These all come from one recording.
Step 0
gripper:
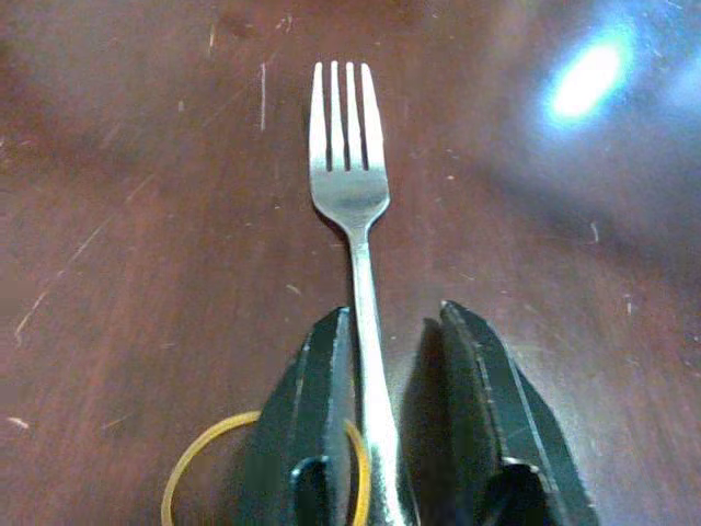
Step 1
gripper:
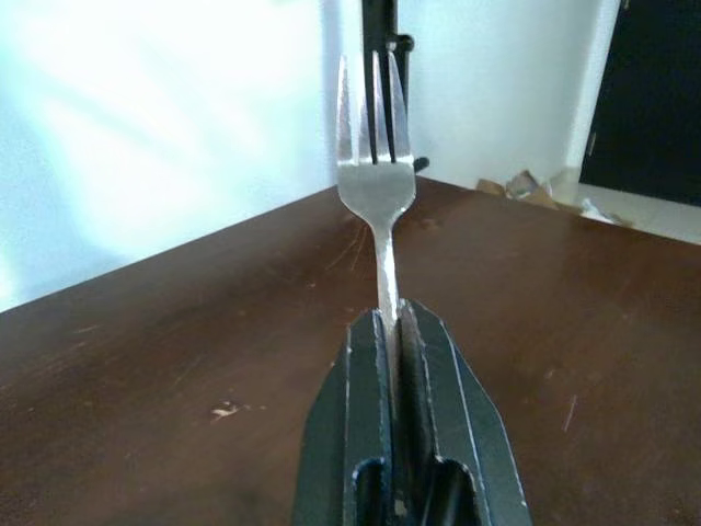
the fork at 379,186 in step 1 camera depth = 13.1cm
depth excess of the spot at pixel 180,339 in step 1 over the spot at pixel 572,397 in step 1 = 8.5cm
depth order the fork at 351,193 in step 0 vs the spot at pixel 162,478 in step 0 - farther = The fork at 351,193 in step 0
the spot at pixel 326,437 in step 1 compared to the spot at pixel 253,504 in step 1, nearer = The spot at pixel 326,437 in step 1
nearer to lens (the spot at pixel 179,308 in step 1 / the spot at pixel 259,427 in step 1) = The spot at pixel 259,427 in step 1
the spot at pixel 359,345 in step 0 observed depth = 10.5cm
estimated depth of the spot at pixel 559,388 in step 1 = 31.6cm
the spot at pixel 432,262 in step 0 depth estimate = 12.8cm
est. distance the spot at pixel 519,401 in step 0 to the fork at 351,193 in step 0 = 7.7cm
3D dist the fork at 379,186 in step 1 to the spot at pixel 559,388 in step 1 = 25.7cm
